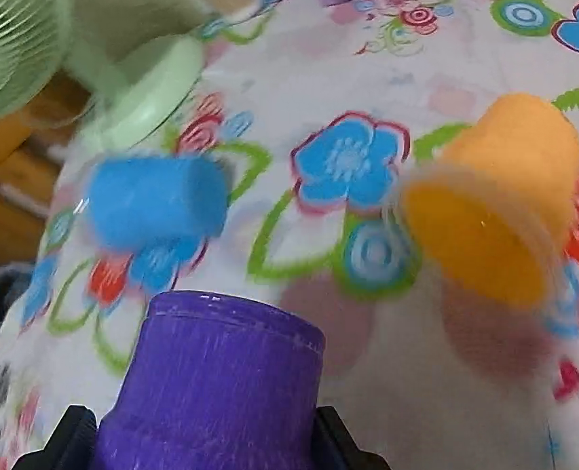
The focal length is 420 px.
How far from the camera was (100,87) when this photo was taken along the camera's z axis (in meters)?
0.377

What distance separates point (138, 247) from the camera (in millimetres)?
261

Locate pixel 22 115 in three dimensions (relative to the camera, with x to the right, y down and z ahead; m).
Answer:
(-0.349, -0.181, 0.471)

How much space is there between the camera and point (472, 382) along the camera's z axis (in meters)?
0.158

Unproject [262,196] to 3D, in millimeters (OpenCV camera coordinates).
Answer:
(-17, -24, 263)

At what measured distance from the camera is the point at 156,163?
0.238 meters

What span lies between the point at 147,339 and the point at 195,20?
450 millimetres

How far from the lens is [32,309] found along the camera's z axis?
1.099 feet

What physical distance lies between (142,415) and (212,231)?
0.178 meters

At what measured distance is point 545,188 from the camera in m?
0.126

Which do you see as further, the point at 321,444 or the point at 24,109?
the point at 24,109

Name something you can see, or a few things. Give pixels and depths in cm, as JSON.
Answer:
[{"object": "orange cup", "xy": [496, 197], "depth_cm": 12.0}, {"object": "purple cup", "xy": [204, 455], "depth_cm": 7.7}]

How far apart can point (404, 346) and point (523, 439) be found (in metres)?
0.069

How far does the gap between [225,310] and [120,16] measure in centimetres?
46.5

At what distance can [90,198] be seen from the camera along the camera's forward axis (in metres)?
0.238

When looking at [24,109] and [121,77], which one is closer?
[121,77]

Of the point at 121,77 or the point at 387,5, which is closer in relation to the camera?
the point at 387,5

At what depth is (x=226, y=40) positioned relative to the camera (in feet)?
1.295
